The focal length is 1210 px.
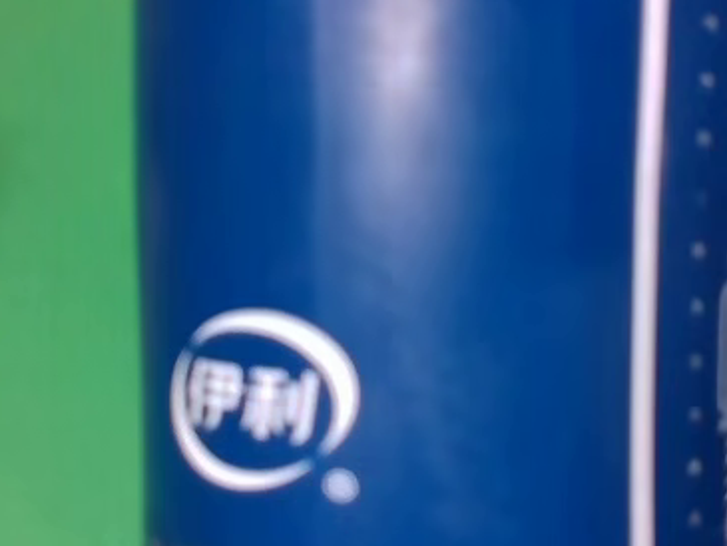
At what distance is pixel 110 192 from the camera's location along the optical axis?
328mm

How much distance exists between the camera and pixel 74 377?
1.015 feet

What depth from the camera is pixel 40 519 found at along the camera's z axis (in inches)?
11.69

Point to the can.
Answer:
(473, 291)

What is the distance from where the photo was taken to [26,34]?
1.140 ft

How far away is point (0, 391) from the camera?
1.014ft

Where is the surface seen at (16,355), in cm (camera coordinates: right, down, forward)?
(-8.8, 2.1, 31.2)

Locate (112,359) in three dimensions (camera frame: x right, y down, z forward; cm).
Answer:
(-6.4, 2.2, 31.0)

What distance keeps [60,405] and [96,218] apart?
0.052 meters

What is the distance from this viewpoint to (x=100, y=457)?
0.988 feet

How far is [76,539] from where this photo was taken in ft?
0.965

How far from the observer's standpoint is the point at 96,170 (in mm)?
331
